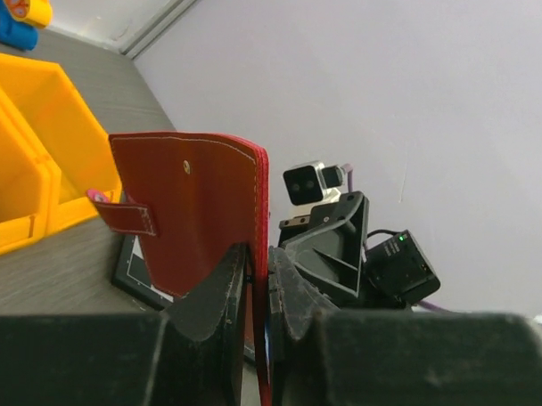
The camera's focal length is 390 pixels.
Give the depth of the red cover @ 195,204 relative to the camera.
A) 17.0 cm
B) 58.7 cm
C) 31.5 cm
A
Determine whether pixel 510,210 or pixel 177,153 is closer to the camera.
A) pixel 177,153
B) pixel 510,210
A
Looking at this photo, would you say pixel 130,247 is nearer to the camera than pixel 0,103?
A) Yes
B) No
B
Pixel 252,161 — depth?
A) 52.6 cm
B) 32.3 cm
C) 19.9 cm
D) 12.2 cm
D
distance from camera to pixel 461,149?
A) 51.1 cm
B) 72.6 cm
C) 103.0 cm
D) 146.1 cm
B
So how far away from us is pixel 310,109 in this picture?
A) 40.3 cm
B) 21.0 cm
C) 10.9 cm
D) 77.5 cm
D
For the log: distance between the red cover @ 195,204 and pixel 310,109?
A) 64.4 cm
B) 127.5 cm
A
